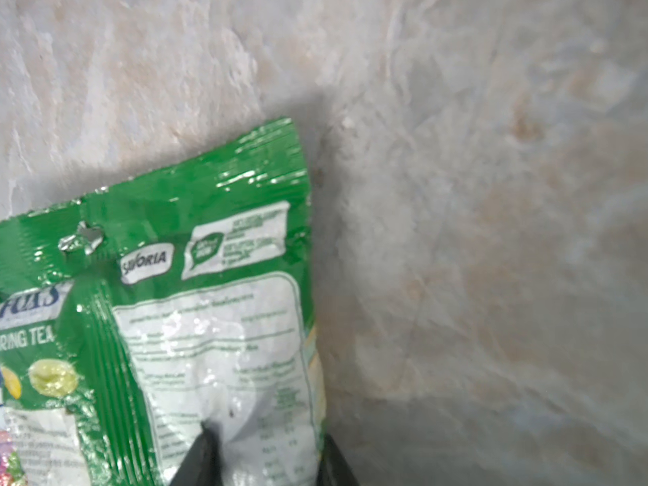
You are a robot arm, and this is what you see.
[INFO] the green snack packet at [199, 298] or the point at [56, 82] farther away: The point at [56, 82]
[INFO] viewer distance to the point at [390, 119]: 79 millimeters
[INFO] the point at [638, 393] camera depth: 73 millimeters
[INFO] the point at [34, 205] depth: 125 millimeters
[INFO] distance from the point at [612, 314] to the green snack packet at [199, 298]: 81 millimeters
